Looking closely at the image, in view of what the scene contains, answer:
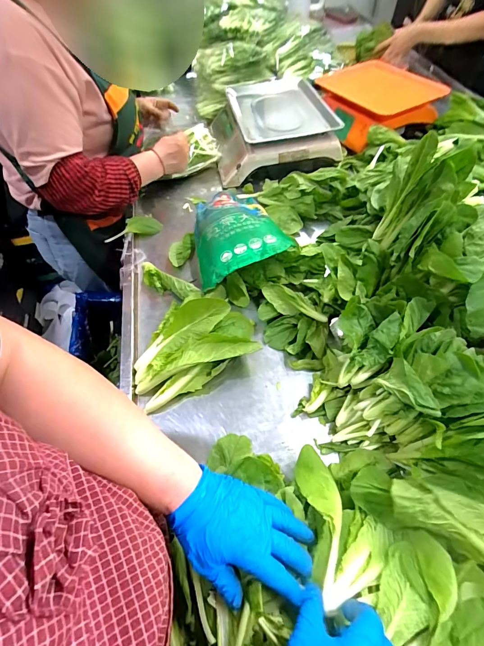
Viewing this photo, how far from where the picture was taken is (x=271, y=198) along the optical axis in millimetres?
801

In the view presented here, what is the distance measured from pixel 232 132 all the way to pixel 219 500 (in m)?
0.888

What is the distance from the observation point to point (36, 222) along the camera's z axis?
832 mm

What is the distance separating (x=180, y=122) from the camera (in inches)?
39.14

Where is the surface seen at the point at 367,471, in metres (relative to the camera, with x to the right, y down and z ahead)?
(0.170, 0.200, 0.456)

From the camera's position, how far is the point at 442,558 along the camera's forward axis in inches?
14.14

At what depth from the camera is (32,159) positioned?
2.031ft

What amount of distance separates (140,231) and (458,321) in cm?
67.2

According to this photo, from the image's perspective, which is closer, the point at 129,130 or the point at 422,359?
the point at 422,359

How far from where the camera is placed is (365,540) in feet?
1.266

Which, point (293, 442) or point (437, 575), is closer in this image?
point (437, 575)

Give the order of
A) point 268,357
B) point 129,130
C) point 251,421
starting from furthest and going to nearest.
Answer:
point 129,130 → point 268,357 → point 251,421

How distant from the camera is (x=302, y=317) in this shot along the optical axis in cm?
60.6

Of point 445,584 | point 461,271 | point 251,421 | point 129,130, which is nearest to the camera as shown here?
point 445,584

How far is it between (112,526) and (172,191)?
0.828 metres

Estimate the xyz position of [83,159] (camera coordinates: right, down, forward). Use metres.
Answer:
(-0.309, -0.318, 0.658)

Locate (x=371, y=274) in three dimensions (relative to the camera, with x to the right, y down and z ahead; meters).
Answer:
(0.201, -0.075, 0.525)

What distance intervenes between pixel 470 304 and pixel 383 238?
19.7cm

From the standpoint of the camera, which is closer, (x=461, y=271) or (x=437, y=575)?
(x=437, y=575)

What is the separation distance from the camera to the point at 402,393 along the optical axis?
42.6cm

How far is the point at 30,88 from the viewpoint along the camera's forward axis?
567 mm

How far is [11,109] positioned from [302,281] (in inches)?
23.17

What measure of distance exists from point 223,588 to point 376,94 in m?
1.158
